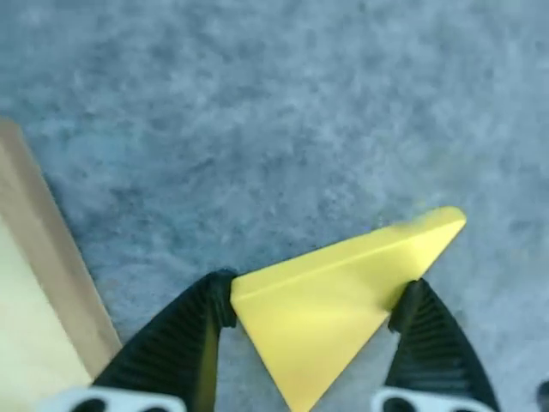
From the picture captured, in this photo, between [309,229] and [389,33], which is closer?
[389,33]

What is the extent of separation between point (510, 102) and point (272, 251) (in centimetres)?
6.9

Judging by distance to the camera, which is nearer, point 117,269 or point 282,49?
point 282,49

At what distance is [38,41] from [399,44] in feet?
0.251

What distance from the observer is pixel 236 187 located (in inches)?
3.92

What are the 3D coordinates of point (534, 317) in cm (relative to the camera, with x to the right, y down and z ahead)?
(7.9, 3.5, 12.3)

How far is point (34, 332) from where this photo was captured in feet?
0.394

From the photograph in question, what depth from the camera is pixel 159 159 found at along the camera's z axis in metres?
0.095

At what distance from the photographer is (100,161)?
0.314 ft

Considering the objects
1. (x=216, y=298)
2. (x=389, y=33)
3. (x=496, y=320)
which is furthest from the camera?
(x=496, y=320)

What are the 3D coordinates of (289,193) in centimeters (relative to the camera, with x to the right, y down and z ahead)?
(0.1, -0.3, 10.0)

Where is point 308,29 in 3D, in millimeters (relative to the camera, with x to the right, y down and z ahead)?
(5, -37, 81)

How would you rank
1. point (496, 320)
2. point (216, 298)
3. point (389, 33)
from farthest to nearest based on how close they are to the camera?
point (496, 320) → point (216, 298) → point (389, 33)

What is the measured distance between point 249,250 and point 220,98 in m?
0.043

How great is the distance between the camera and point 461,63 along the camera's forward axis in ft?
0.278

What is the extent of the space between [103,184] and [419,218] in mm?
83

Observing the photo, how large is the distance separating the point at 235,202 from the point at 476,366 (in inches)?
2.63

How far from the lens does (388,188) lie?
0.100 meters

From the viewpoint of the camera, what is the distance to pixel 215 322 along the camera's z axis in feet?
0.331

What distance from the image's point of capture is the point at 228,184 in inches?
3.90

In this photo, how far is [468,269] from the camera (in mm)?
113

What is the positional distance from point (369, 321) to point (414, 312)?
1.7 cm

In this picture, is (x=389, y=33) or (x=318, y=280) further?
(x=318, y=280)
